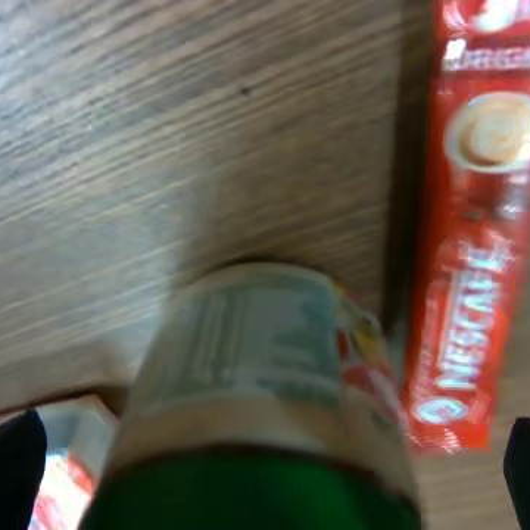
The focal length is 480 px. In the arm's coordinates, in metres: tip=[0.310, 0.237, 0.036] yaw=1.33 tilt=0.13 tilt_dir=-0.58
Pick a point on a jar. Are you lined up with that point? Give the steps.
Jar: pixel (258, 398)
Where the gripper would land: (283, 297)
Offset right in the image: about -0.003 m
Offset up in the image: about 0.015 m (measured parallel to the ground, though from here the point appears below the landing spot)
Image right, in the arm's axes = (cos(yaw), sin(yaw)) = (cos(1.33), sin(1.33)) = (0.238, 0.971)
Image up, in the arm's axes = (-sin(yaw), cos(yaw)) = (-0.971, 0.238)
Move = offset right * image right + offset up * image up = -0.003 * (0.238, 0.971) + 0.015 * (-0.971, 0.238) = (-0.015, 0.001) m
New position = tip + move = (0.310, 0.237) + (-0.015, 0.001) = (0.295, 0.238) m
Distance to move = sqrt((-0.015)^2 + 0.001^2) = 0.015 m
Lined up (within 0.02 m)? 0.015 < 0.02, so yes
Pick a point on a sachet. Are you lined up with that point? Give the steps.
Sachet: pixel (493, 221)
Where the gripper would land: (283, 297)
Offset right in the image: about 0.048 m
Offset up in the image: about 0.032 m
Image right, in the arm's axes = (cos(yaw), sin(yaw)) = (cos(1.33), sin(1.33)) = (0.238, 0.971)
Image up, in the arm's axes = (-sin(yaw), cos(yaw)) = (-0.971, 0.238)
Move = offset right * image right + offset up * image up = 0.048 * (0.238, 0.971) + 0.032 * (-0.971, 0.238) = (-0.020, 0.054) m
New position = tip + move = (0.310, 0.237) + (-0.020, 0.054) = (0.290, 0.291) m
Distance to move = sqrt((-0.020)^2 + 0.054^2) = 0.058 m
Lined up (within 0.02 m)? 0.058 >= 0.02, so no
